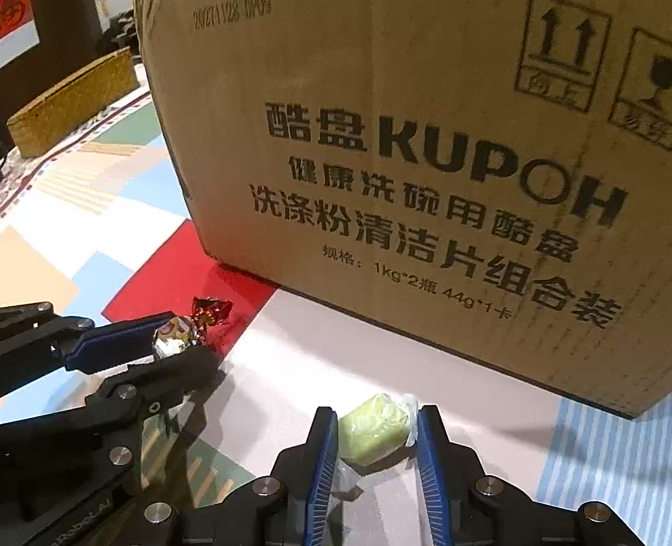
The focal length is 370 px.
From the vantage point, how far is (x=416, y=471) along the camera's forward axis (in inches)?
4.66

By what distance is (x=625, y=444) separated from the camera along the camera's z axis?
4.21 inches

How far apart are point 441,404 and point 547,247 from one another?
0.078 meters

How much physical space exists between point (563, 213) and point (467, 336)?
6.7 cm

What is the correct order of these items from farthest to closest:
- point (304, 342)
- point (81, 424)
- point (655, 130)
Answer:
point (304, 342)
point (81, 424)
point (655, 130)

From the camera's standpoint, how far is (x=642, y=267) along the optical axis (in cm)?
7.2

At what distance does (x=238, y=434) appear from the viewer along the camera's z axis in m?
0.136

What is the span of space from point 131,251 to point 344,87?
199mm

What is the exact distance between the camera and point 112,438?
0.090m

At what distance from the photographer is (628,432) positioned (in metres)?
0.110

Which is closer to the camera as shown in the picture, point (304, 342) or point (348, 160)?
point (348, 160)

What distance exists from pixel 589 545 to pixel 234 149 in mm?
154

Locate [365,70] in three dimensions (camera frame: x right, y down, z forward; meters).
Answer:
(0.006, -0.051, 0.081)

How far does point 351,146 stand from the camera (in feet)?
0.329

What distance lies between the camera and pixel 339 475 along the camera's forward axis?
0.121m

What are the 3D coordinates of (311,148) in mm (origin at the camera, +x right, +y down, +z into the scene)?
(-8, -38, 108)

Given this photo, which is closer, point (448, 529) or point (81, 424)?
point (448, 529)
